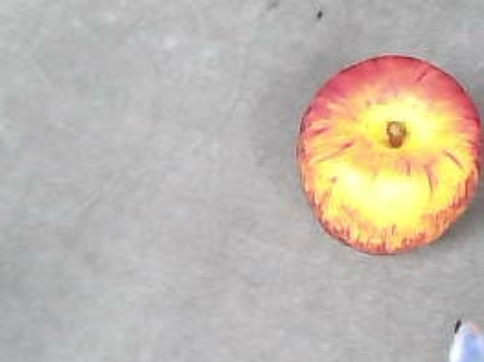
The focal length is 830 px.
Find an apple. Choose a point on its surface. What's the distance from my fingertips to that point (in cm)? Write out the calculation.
Where the fingertips would meet: at (176, 347), depth: about 13.4 cm
Apple: at (392, 140), depth: about 30.3 cm
Ahead = object depth - fingertip depth = 30.3 - 13.4 = 16.9 cm
Right of the fingertips: about 7.9 cm
Down from the fingertips: about -4.3 cm
Distance = sqrt(ahead^2 + right^2 + down^2) = sqrt(16.9^2 + 7.9^2 + (-4.3)^2) = 19.1 cm
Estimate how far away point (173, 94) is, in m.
0.407
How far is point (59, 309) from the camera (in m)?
0.374
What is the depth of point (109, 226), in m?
0.385
